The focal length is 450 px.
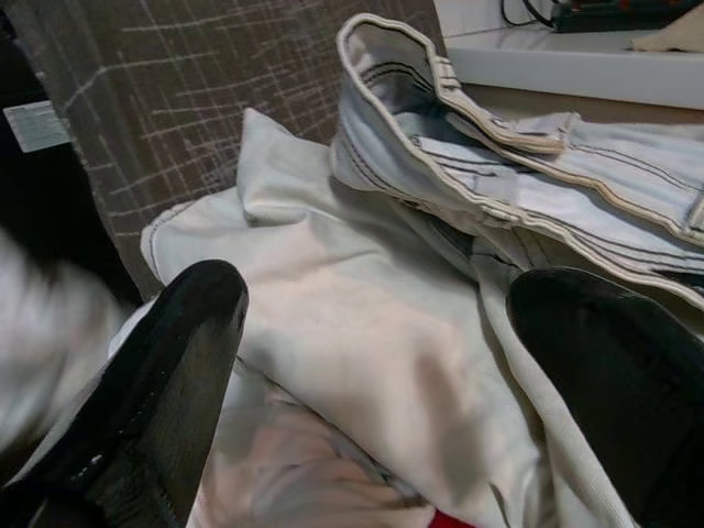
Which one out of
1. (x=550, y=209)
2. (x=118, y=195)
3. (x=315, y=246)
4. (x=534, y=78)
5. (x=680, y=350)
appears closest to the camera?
(x=680, y=350)

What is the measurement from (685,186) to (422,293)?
0.127 m

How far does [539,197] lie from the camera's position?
18.7 centimetres

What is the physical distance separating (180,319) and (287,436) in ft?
0.479

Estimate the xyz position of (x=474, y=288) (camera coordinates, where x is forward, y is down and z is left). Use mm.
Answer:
(236, 16, -67)

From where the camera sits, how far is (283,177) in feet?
0.795

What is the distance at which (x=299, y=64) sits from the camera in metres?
0.369

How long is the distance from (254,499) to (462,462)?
91 millimetres

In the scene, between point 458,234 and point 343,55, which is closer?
point 343,55

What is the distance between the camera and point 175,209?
0.929 feet

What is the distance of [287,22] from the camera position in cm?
36.4

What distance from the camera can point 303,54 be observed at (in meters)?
0.371

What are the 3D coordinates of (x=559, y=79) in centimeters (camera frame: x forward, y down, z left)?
(41.2, -16.6, -19.6)

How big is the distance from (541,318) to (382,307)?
0.438 feet

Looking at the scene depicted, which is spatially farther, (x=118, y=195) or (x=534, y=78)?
(x=534, y=78)

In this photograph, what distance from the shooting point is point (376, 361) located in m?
0.208

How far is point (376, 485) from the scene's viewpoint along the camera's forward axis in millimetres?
197

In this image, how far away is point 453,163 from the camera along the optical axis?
0.663 ft

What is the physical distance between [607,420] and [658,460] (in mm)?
11

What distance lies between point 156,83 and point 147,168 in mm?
60

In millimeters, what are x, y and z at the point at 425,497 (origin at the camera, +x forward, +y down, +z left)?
(187, 101, -32)

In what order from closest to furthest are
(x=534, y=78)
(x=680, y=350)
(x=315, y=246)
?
(x=680, y=350) → (x=315, y=246) → (x=534, y=78)
